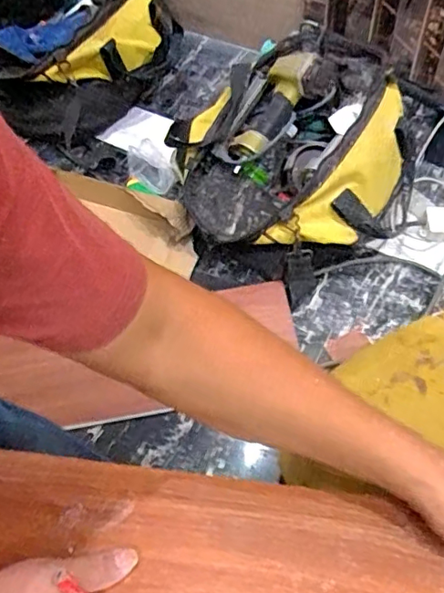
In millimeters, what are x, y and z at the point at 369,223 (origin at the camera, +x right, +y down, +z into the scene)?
(238, -119, 853)

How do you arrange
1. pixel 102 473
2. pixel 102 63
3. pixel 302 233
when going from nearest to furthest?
pixel 102 473 < pixel 302 233 < pixel 102 63

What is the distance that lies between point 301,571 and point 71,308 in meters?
0.281

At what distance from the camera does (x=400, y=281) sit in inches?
36.42

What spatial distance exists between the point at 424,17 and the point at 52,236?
1.066 m

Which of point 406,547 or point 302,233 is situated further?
point 302,233

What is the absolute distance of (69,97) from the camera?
1.049 m

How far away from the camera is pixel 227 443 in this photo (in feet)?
2.636

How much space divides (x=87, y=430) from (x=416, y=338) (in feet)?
1.631

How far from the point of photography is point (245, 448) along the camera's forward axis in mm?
795

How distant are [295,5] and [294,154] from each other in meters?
0.443

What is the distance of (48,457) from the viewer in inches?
20.21

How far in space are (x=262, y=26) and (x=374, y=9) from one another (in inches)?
9.94

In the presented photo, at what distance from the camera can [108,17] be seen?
1086mm

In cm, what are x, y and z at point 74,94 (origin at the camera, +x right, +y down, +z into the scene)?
(-29.5, -40.4, 104.2)

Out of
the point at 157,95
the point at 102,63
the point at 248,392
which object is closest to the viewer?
the point at 248,392

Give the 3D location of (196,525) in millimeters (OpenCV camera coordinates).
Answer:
(-21, 191, 468)

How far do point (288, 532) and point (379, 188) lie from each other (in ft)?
1.896

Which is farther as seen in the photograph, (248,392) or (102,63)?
(102,63)

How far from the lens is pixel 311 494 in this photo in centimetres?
48.0

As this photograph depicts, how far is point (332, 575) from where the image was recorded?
0.437 metres

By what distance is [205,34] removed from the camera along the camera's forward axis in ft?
4.323

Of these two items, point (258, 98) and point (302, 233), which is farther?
point (258, 98)
